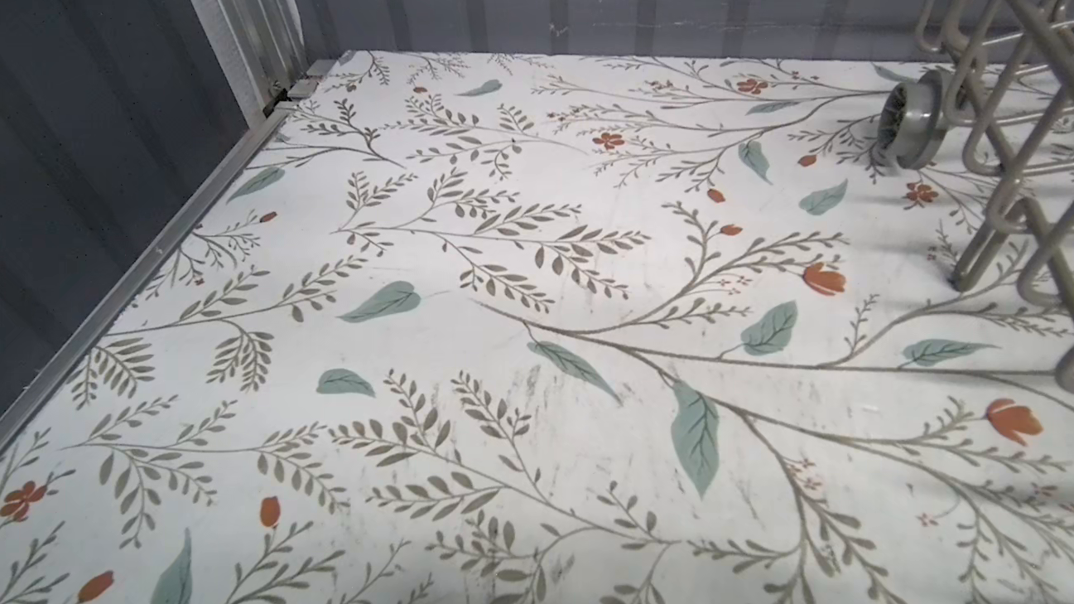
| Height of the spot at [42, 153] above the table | 0.022 m. |
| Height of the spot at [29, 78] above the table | 0.047 m. |
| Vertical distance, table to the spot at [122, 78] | 0.024 m. |
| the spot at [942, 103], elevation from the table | 0.038 m. |
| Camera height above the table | 0.154 m. |
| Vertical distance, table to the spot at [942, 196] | 0.000 m. |
